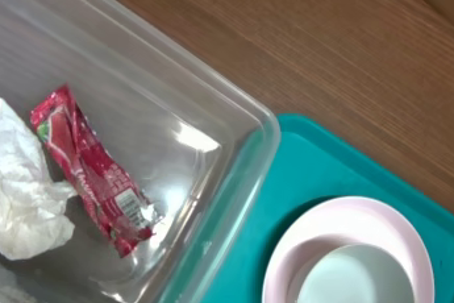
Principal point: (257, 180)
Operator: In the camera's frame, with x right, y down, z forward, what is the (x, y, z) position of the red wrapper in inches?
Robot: -4.3, 0.8, 13.3
